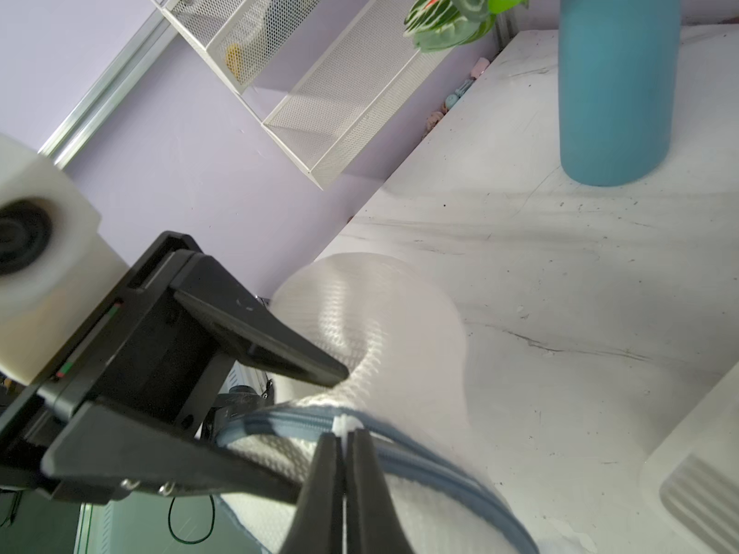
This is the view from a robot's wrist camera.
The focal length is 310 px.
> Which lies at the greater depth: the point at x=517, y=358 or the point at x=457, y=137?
point at x=457, y=137
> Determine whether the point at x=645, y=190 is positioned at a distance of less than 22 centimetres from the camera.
No.
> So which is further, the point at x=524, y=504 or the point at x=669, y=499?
point at x=524, y=504
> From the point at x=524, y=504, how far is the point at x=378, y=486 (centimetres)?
31.1
